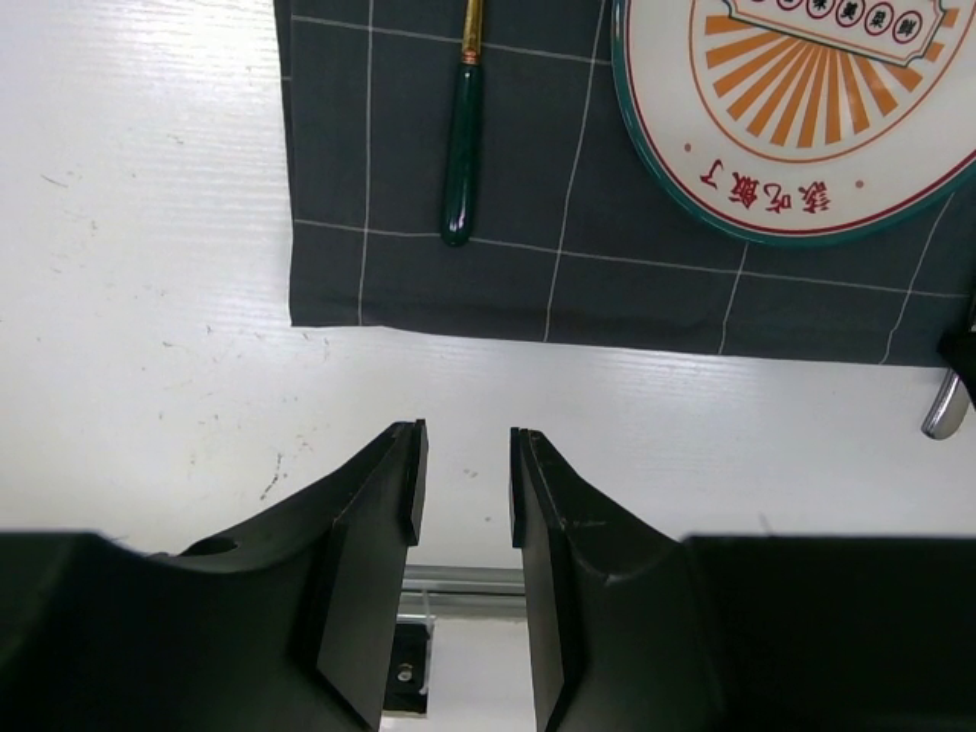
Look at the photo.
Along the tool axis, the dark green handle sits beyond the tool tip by 17.8 cm.
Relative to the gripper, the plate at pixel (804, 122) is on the right.
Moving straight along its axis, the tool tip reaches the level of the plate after 18.5 cm.
